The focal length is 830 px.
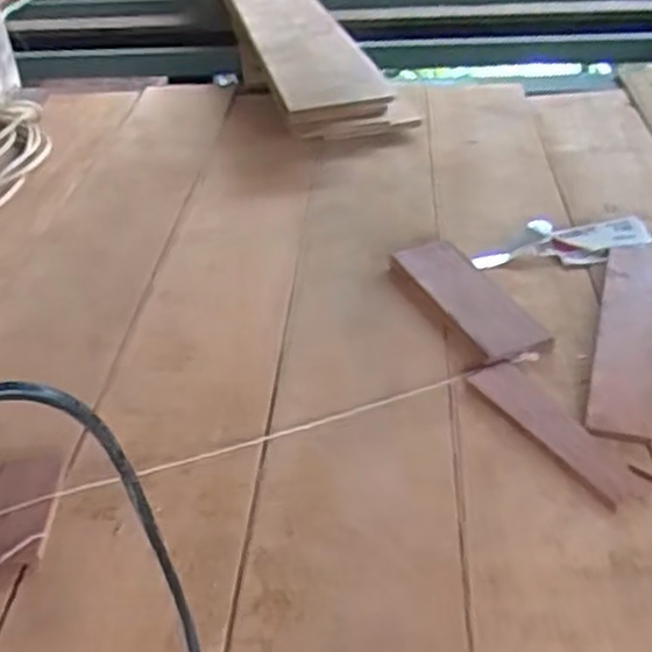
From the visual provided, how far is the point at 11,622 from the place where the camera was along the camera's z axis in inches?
27.36

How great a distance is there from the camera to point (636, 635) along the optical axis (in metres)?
0.649

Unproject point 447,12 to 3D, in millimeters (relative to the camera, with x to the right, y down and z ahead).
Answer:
(290, -745, 1981)

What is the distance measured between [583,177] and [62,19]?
1.418 meters

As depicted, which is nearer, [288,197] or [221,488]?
[221,488]

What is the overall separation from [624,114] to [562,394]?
0.730 metres

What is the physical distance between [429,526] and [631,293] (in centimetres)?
42.4

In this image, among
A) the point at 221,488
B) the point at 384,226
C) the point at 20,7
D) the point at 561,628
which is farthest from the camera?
the point at 20,7

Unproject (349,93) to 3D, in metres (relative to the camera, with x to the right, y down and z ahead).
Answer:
(0.040, -0.382, 1.375)

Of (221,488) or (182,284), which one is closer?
(221,488)

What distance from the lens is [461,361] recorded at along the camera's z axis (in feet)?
3.016

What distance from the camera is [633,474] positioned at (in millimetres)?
779

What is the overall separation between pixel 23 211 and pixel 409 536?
2.745 ft

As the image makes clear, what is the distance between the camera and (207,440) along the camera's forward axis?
0.863 metres

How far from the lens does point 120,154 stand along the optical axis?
142.5 cm

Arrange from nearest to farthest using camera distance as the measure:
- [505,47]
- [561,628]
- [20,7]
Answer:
[561,628] < [505,47] < [20,7]

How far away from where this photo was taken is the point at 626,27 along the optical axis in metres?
1.847

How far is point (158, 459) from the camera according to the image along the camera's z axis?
33.29 inches

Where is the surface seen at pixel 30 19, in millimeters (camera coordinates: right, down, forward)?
(-716, -746, 2060)

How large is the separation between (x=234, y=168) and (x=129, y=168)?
0.183m

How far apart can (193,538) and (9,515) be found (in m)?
0.173

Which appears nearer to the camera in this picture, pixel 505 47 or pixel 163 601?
pixel 163 601

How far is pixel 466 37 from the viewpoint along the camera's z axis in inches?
76.28
